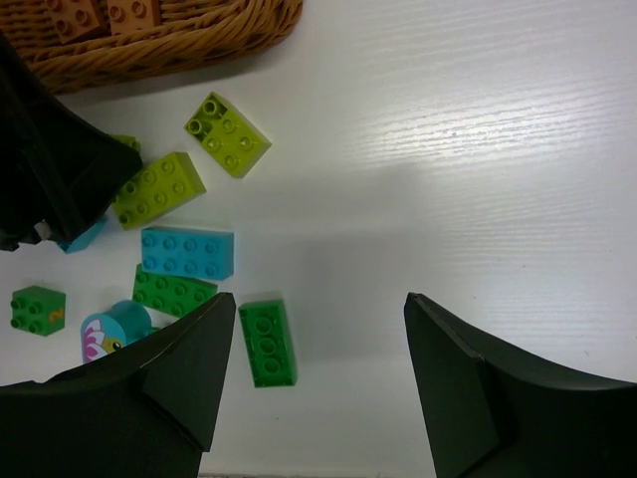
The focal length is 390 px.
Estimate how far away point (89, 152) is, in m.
0.211
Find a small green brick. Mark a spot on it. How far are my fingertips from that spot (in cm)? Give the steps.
Where the fingertips would meet: at (318, 300), depth ≈ 14.9 cm
Small green brick: at (38, 308), depth ≈ 30.2 cm
Forward = object depth - fingertip depth = 30.2 - 14.9 = 15.3 cm
Right of the fingertips ≈ -22.1 cm
Down from the fingertips ≈ 2.9 cm
Straight-line distance = sqrt(forward^2 + right^2 + down^2) = sqrt(15.3^2 + (-22.1)^2 + 2.9^2) = 27.0 cm
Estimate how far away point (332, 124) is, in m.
0.257
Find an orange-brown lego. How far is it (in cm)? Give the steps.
Location: (131, 15)
Opposite edges: (109, 17), (160, 17)
Span in pixels = 160 - 109 = 51 px
Actual span ≈ 3.3 cm
Depth = focal length * actual span / span in pixels = 390 * 3.3 / 51 = 25.2 cm
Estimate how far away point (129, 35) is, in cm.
21.1
